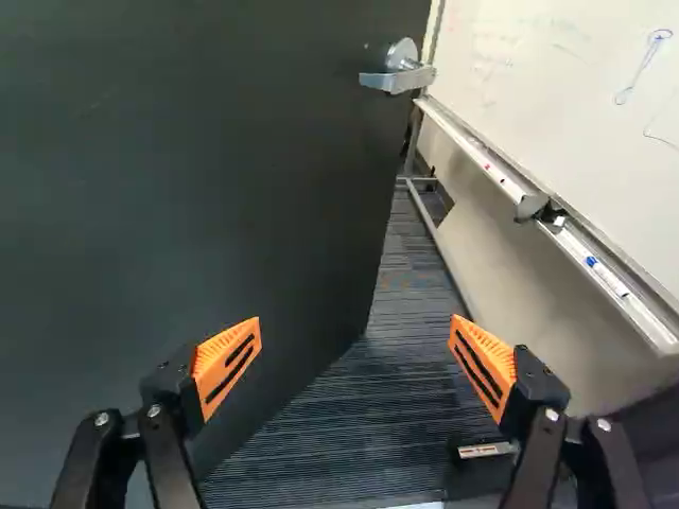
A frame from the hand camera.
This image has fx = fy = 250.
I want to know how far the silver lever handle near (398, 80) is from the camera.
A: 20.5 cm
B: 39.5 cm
B
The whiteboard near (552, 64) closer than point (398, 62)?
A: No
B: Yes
A
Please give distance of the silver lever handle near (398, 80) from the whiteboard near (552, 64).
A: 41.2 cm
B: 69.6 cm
B
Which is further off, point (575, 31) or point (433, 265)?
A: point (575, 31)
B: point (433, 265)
B
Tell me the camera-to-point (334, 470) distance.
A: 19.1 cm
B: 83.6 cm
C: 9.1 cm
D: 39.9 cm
B
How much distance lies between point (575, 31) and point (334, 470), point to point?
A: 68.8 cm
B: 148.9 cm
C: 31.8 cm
B
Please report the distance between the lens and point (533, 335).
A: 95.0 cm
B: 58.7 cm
A
